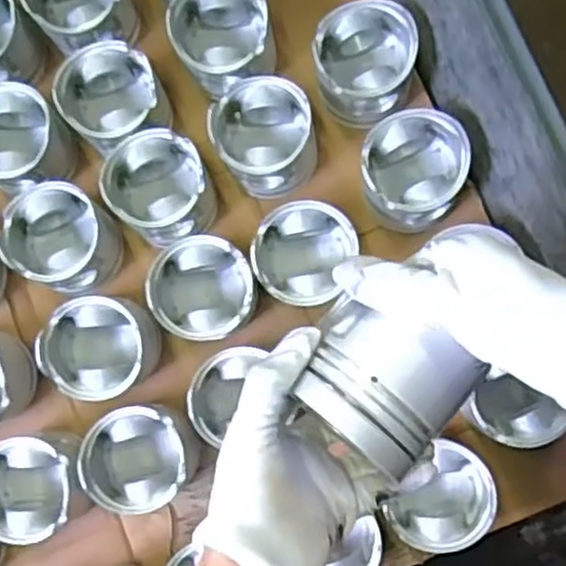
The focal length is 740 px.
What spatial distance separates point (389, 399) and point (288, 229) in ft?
0.995

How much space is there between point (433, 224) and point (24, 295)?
0.415 meters

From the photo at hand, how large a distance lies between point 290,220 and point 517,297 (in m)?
0.335

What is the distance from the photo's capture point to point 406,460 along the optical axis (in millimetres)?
397

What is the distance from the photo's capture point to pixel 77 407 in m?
0.730

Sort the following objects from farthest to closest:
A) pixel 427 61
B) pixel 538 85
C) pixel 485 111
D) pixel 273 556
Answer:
pixel 427 61, pixel 485 111, pixel 538 85, pixel 273 556

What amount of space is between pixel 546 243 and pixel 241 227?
11.51 inches

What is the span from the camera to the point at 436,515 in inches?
25.74

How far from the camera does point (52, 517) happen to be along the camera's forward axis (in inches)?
25.26

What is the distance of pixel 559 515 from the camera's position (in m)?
0.672

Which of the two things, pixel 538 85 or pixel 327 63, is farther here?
pixel 327 63

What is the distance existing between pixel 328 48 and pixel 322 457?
43.2cm

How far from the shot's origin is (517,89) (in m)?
0.572

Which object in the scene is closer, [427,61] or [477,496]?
[477,496]

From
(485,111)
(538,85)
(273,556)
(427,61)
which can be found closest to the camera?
(273,556)

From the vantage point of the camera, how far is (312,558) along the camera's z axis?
37.3 centimetres

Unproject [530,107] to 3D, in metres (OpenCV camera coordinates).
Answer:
(0.186, -0.132, 0.563)

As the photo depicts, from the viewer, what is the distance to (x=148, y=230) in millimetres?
690

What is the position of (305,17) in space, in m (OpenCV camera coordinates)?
(0.023, -0.273, 0.772)

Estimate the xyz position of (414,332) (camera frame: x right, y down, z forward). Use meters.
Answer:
(0.069, 0.026, 0.391)

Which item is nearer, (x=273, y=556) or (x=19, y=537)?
(x=273, y=556)

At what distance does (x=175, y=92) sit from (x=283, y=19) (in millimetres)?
135

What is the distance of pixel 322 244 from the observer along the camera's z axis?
705 mm
